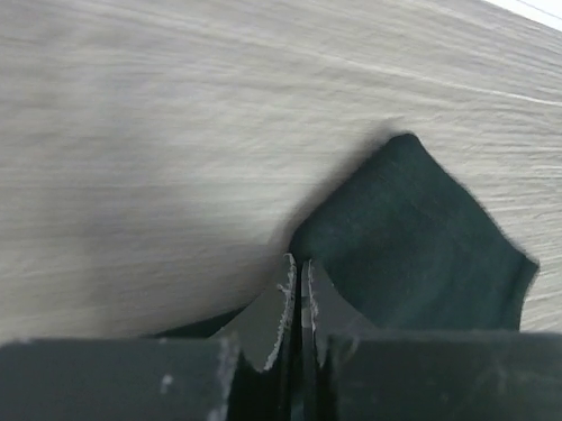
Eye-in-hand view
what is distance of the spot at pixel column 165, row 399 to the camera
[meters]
0.032 m
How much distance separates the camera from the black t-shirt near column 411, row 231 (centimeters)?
17.5 cm
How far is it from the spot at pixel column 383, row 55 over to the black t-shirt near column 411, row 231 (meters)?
0.070 m
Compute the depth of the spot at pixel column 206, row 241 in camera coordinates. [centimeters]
13.8 cm
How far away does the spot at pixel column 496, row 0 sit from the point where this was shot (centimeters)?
20.3 cm
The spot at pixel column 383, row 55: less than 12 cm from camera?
no
